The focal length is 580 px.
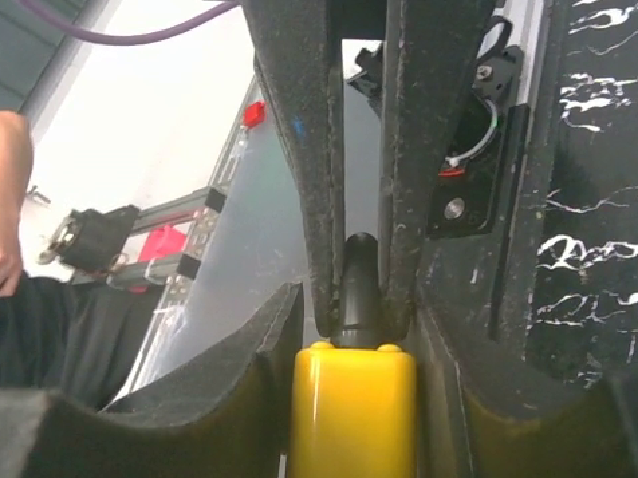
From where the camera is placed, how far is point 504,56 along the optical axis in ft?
1.764

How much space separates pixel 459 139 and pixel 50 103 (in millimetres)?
1933

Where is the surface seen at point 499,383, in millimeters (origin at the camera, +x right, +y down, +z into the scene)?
(25, 20, 80)

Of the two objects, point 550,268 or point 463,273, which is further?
point 463,273

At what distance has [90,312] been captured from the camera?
1.086 meters

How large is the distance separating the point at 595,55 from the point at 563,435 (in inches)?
19.33

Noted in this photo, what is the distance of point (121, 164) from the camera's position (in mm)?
2113

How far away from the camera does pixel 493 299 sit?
17.11 inches

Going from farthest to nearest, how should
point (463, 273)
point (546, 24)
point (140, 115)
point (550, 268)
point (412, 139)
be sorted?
point (140, 115) > point (546, 24) > point (463, 273) > point (550, 268) > point (412, 139)

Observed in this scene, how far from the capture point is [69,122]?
208.4 centimetres

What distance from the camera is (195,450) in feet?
0.220

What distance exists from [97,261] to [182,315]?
31.7 cm

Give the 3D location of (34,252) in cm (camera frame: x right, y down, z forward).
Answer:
(-49.9, 2.2, 106.1)

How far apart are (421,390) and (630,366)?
27.9 centimetres

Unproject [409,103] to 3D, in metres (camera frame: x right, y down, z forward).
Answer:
(0.016, -0.024, 0.099)

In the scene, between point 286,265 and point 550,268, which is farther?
point 286,265

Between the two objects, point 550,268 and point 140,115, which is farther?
point 140,115

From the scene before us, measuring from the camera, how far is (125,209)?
1090 millimetres

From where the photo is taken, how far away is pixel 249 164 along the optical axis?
87.9cm

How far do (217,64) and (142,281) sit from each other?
1489mm

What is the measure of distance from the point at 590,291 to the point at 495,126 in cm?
18.2

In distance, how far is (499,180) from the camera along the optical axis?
47.6cm

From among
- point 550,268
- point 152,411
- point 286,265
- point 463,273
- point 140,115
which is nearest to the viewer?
point 152,411
